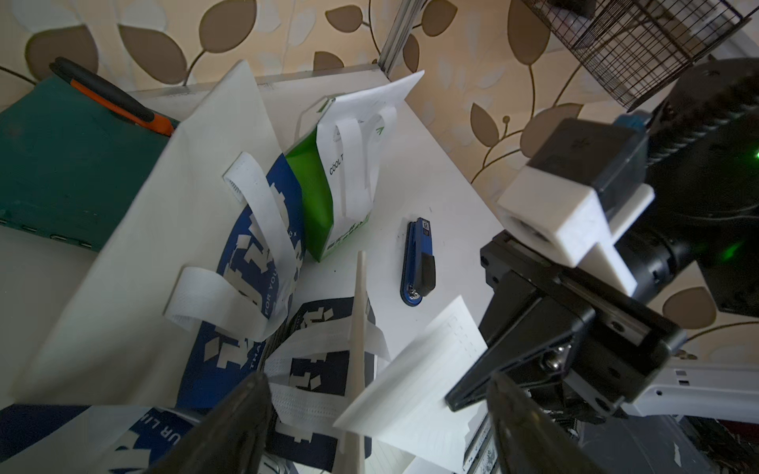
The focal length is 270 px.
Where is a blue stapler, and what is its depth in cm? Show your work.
Location: (417, 279)
Opposite edges: (415, 305), (425, 219)
Span in the image = √((425 − 415)² + (305 − 219)²) = 87 px
Physical span ≈ 14.9 cm
Depth = focal length × physical span / span in the image = 270 × 14.9 / 87 = 46.2 cm
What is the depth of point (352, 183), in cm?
29.0
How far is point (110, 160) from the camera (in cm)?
30.9
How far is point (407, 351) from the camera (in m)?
0.126
